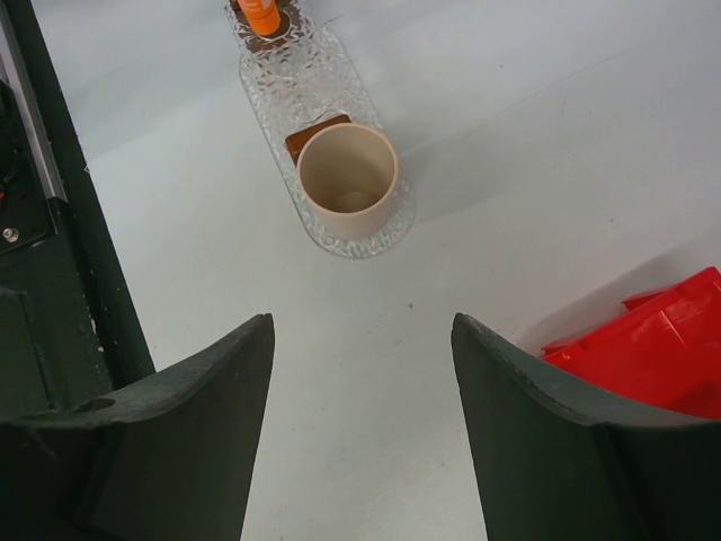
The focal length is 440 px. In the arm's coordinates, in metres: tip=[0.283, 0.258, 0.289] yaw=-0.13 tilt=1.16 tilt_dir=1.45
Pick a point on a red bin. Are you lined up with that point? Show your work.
Red bin: at (659, 344)
Spot straight below the gripper: (371, 370)
Error right in the picture ≈ 0.267 m
Error up in the picture ≈ 0.021 m
Picture right, in the arm's axes = (cos(yaw), sin(yaw)) = (cos(-0.13), sin(-0.13)) = (0.992, -0.130)
Picture up, in the arm's axes = (-sin(yaw), cos(yaw)) = (0.130, 0.992)
Move = error right · picture right + error up · picture up = 0.267 · (0.992, -0.130) + 0.021 · (0.130, 0.992) = (0.268, -0.014) m
Goal = tip + move = (0.283, 0.258) + (0.268, -0.014) = (0.551, 0.244) m
Length of the move = √(0.268² + (-0.014)²) = 0.268 m
Lined up (within 0.02 m)? 0.268 ≥ 0.02, so no
